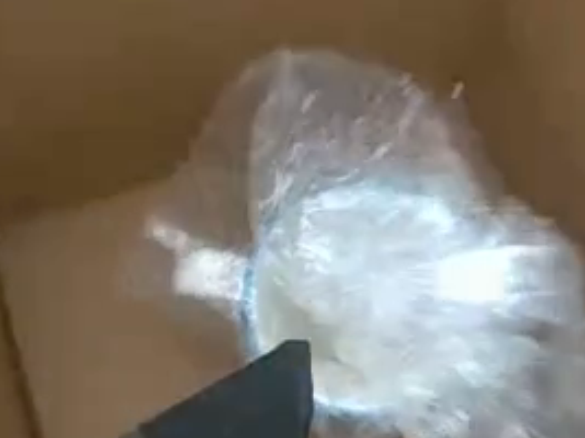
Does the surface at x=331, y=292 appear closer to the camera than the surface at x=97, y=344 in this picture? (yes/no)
Yes
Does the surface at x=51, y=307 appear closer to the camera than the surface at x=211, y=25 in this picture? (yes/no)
No
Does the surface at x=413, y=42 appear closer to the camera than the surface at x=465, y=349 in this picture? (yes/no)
No
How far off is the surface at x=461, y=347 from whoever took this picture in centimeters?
The distance from the camera to the surface at x=461, y=347 is 23.0 centimeters.
